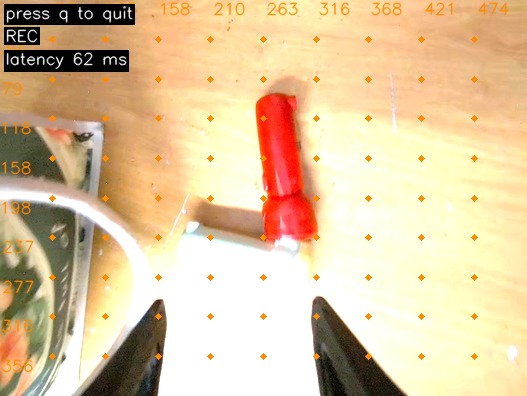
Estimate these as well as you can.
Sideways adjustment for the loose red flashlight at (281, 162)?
4.4 centimeters right.
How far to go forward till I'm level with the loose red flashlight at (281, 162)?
13.6 centimeters.
